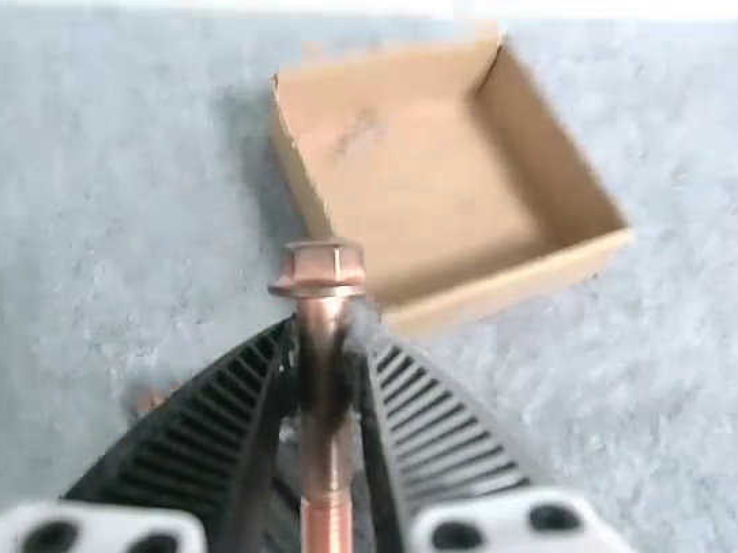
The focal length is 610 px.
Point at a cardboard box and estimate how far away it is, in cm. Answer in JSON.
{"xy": [428, 154], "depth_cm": 39.8}
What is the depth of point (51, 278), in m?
0.32
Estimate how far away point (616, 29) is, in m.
0.49
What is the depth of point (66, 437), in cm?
28.5
